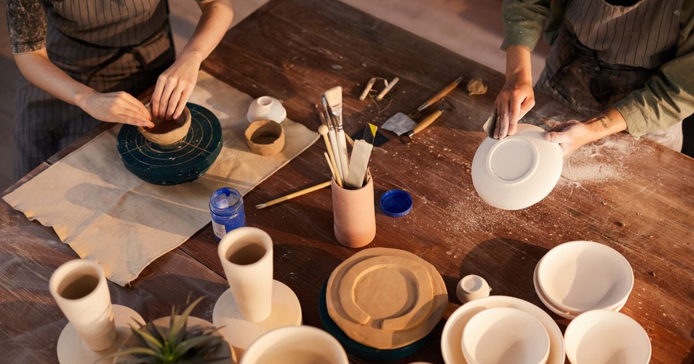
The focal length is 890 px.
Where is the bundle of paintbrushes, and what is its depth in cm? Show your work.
Position in the image: (338, 143)
Opposite edges: (327, 90), (357, 188)
Size in pixels = sqrt((357 - 327)^2 + (188 - 90)^2) = 102 px
Physical size: about 19.7 cm
Depth = focal length * physical size / size in pixels = 890 * 19.7 / 102 = 171.9 cm
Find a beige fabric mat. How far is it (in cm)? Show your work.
Position in the image: (139, 204)
Opposite edges: (30, 218), (305, 127)
Size in pixels = sqrt((305 - 30)^2 + (218 - 127)^2) = 290 px
Physical size: about 64.5 cm
Depth = focal length * physical size / size in pixels = 890 * 64.5 / 290 = 197.9 cm
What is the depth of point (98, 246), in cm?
188.5
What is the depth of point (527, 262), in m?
1.860
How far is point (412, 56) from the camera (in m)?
2.331
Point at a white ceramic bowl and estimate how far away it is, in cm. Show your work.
Position in the image: (585, 277)
Opposite edges: (537, 273), (632, 281)
Size in pixels = sqrt((632 - 537)^2 + (281 - 273)^2) = 95 px
Physical size: about 19.4 cm
Depth = focal length * physical size / size in pixels = 890 * 19.4 / 95 = 181.7 cm
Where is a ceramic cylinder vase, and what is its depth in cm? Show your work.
Position in the image: (248, 270)
Opposite edges: (240, 227), (257, 322)
Size in pixels = sqrt((257 - 240)^2 + (322 - 227)^2) = 97 px
Physical size: about 16.7 cm
Depth = focal length * physical size / size in pixels = 890 * 16.7 / 97 = 153.2 cm
